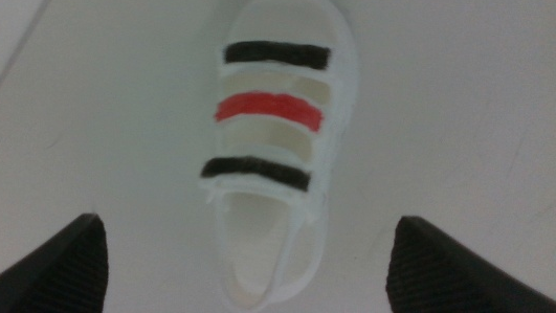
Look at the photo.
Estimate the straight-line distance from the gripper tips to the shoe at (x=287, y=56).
88 mm
